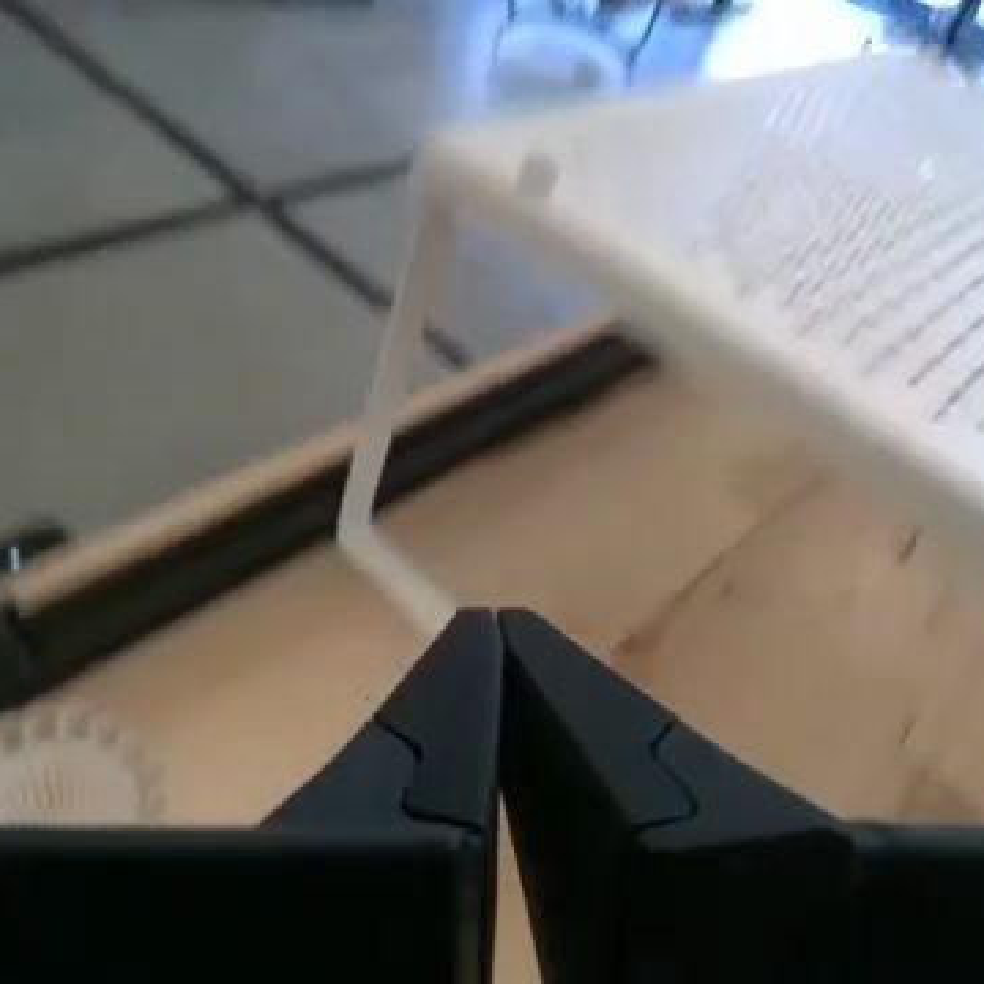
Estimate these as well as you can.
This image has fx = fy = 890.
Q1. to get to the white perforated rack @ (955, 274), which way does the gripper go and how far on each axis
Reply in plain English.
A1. 131 mm right, 32 mm up and 143 mm forward in the gripper frame.

